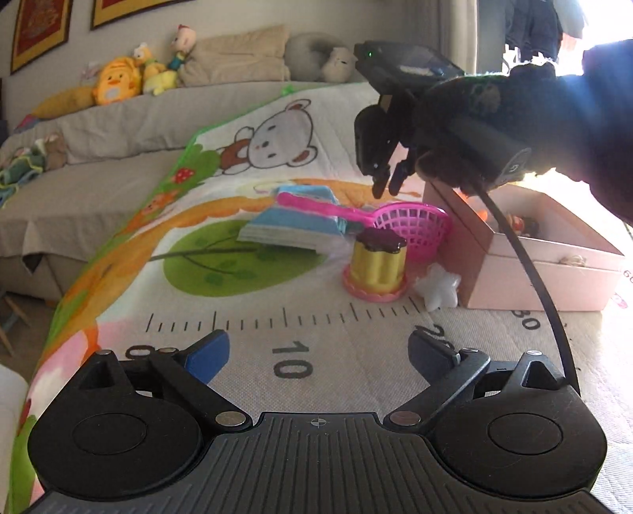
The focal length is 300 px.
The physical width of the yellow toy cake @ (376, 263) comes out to 4.3cm.
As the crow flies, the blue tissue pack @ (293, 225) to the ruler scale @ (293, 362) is 13.2cm.
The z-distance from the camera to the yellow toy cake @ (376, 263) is 22.1cm.
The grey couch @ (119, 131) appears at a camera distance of 104.8cm.
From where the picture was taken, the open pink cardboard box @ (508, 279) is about 19.9cm away.
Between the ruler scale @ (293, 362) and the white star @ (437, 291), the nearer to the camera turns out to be the ruler scale.
